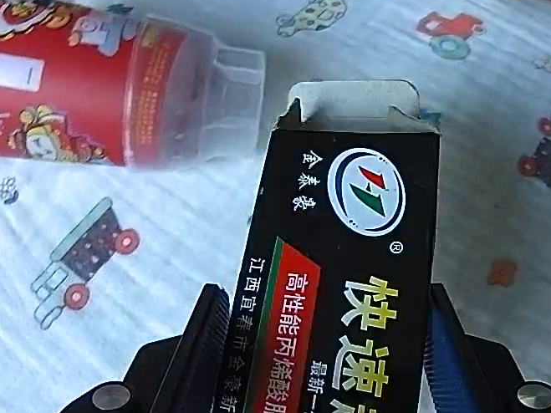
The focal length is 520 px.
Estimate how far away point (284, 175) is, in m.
0.13
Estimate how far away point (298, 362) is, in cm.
10.1
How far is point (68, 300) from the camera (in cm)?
18.0
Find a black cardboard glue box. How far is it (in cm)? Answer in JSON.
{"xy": [321, 339], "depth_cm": 10.4}
